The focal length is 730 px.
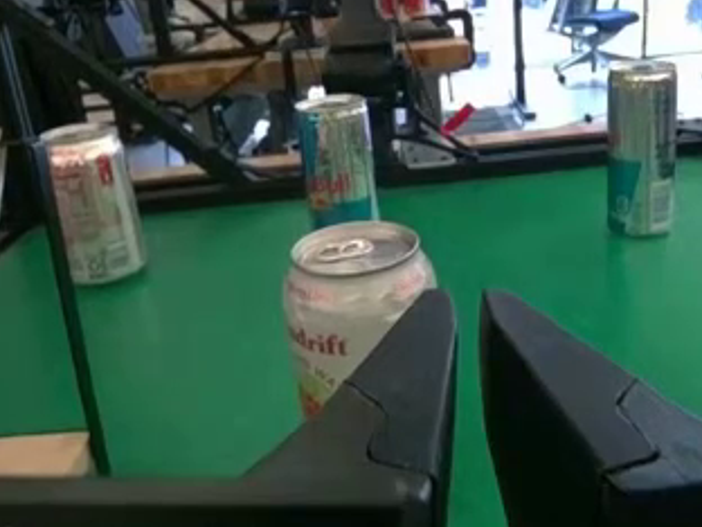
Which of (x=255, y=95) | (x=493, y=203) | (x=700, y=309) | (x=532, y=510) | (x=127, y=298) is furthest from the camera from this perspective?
(x=255, y=95)

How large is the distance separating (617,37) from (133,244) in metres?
3.990

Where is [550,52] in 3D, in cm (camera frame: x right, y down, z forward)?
(113.3, -119.4, 399.4)

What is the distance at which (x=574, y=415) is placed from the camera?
67 mm

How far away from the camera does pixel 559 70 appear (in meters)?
3.964

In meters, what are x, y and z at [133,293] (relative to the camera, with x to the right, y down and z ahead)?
(-0.174, 0.023, 0.612)

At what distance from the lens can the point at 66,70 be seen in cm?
77.5

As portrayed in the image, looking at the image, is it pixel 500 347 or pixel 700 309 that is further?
pixel 700 309

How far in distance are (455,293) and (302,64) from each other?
52.61 inches

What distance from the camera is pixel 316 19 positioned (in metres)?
1.793

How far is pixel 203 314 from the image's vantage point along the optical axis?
0.561m

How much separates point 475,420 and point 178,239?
40.8 centimetres

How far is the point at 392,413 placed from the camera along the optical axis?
69 millimetres

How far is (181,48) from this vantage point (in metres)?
2.118

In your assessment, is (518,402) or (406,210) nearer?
(518,402)

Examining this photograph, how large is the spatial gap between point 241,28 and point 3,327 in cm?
158.1

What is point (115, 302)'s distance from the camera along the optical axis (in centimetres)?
60.2
